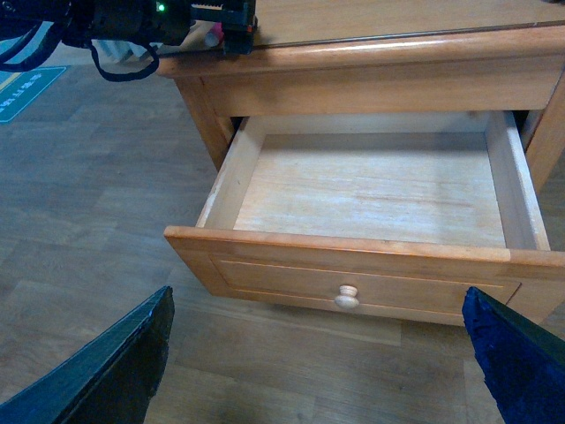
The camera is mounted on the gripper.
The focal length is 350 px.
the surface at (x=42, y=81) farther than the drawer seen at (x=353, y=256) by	1345 mm
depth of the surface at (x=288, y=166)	531 mm
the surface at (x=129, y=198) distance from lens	1021 mm
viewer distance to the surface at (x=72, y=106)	1450 mm
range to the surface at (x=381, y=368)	610 mm
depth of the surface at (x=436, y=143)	504 mm
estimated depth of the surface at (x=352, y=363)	624 mm
